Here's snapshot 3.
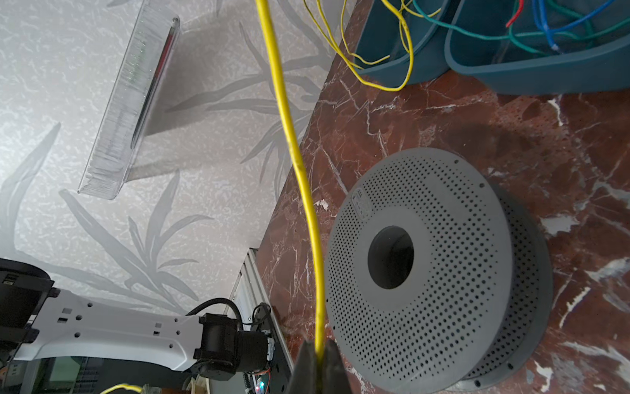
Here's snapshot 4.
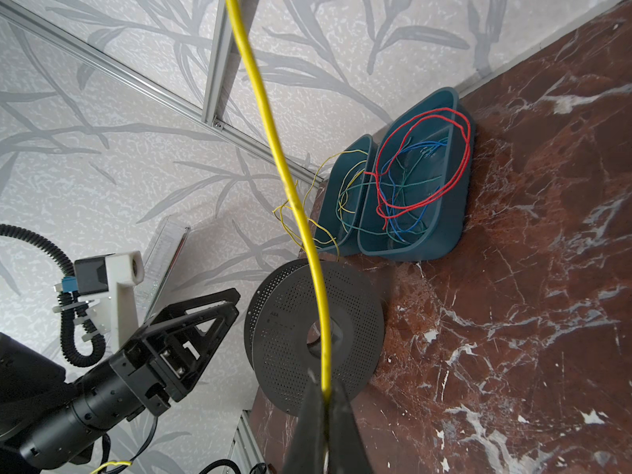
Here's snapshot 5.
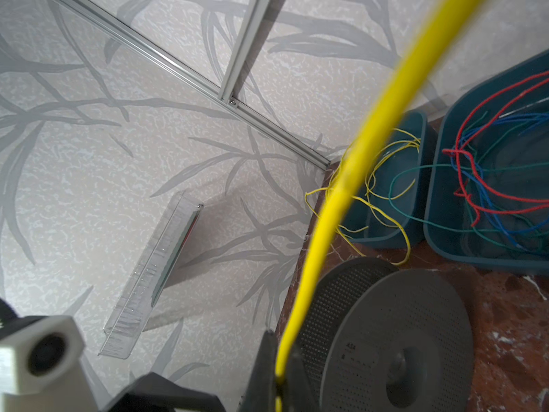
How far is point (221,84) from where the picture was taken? 26.7in
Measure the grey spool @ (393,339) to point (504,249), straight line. 7.3in
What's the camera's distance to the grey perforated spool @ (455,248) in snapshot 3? 7.5in
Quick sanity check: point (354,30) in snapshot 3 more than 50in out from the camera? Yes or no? No
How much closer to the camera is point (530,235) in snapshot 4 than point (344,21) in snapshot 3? 16.4in
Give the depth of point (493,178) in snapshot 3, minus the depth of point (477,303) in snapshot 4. -2.2in
